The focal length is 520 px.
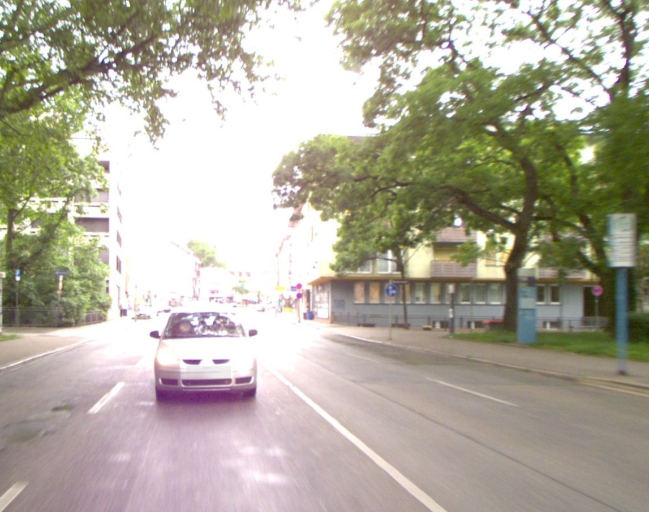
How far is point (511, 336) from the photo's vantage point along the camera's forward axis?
2339cm

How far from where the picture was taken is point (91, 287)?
3923cm

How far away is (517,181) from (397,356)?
15077 millimetres

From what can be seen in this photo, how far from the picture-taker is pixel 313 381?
36.5 feet

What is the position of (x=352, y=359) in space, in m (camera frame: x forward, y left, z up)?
(15.96, -0.69, -3.16)

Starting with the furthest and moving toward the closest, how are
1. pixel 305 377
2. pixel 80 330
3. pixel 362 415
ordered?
1. pixel 80 330
2. pixel 305 377
3. pixel 362 415

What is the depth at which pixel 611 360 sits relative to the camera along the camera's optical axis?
16.5m

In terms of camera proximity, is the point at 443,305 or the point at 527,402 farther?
the point at 443,305

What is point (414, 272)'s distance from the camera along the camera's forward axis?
44945mm

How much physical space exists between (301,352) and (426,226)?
58.5 ft

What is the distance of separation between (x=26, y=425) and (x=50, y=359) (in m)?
9.15

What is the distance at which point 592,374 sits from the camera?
13368 millimetres

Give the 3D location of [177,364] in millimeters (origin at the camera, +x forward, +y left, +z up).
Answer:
(7479, 2252, -1650)

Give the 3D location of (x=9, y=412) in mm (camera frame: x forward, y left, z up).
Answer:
(7110, 5006, -2470)

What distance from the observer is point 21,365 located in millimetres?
12148

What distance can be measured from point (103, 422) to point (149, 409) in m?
1.11

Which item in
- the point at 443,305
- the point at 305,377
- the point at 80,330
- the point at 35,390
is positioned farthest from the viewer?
the point at 443,305

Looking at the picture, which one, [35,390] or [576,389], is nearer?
[35,390]

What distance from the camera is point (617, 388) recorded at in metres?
11.6

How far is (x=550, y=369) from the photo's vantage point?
14.7 meters

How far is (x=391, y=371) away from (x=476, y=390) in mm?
2774

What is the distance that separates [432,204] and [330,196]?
506 centimetres
